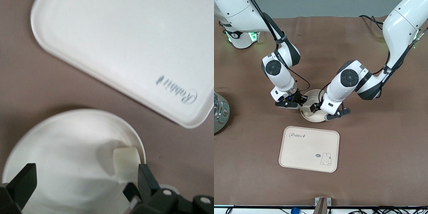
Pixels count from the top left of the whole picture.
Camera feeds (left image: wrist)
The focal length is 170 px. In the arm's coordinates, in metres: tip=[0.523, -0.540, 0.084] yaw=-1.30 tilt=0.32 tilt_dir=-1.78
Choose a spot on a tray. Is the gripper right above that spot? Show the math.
Tray: pixel (132, 48)
Where the gripper would land: (73, 140)
Gap right in the image ~ 0.088 m
Gap up in the image ~ 0.122 m
Image right, in the arm's axes = (cos(yaw), sin(yaw)) = (cos(-1.30), sin(-1.30)) = (0.267, -0.964)
Image up, in the arm's axes = (-sin(yaw), cos(yaw)) = (0.964, 0.267)
Move = gap right * image right + gap up * image up = 0.088 * (0.267, -0.964) + 0.122 * (0.964, 0.267) = (0.141, -0.052) m
Goal = tip + move = (0.523, -0.540) + (0.141, -0.052) = (0.664, -0.592) m
Distance to move = sqrt(0.141**2 + (-0.052)**2) = 0.150 m
Lined up (within 0.02 m)? 0.150 >= 0.02, so no
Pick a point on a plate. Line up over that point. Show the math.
Plate: pixel (70, 156)
Where the gripper would land: (73, 140)
Gap right in the image ~ -0.006 m
Gap up in the image ~ -0.024 m
Image right, in the arm's axes = (cos(yaw), sin(yaw)) = (cos(-1.30), sin(-1.30)) = (0.267, -0.964)
Image up, in the arm's axes = (-sin(yaw), cos(yaw)) = (0.964, 0.267)
Move = gap right * image right + gap up * image up = -0.006 * (0.267, -0.964) + (-0.024) * (0.964, 0.267) = (-0.025, -0.001) m
Goal = tip + move = (0.523, -0.540) + (-0.025, -0.001) = (0.498, -0.541) m
Distance to move = sqrt((-0.025)**2 + (-0.001)**2) = 0.025 m
Lined up to begin with (within 0.02 m)? 0.025 >= 0.02, so no
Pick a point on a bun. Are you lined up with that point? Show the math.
Bun: pixel (126, 161)
Where the gripper would land: (73, 140)
Gap right in the image ~ 0.072 m
Gap up in the image ~ -0.036 m
Image right, in the arm's axes = (cos(yaw), sin(yaw)) = (cos(-1.30), sin(-1.30)) = (0.267, -0.964)
Image up, in the arm's axes = (-sin(yaw), cos(yaw)) = (0.964, 0.267)
Move = gap right * image right + gap up * image up = 0.072 * (0.267, -0.964) + (-0.036) * (0.964, 0.267) = (-0.015, -0.079) m
Goal = tip + move = (0.523, -0.540) + (-0.015, -0.079) = (0.508, -0.619) m
Distance to move = sqrt((-0.015)**2 + (-0.079)**2) = 0.080 m
Lined up (within 0.02 m)? 0.080 >= 0.02, so no
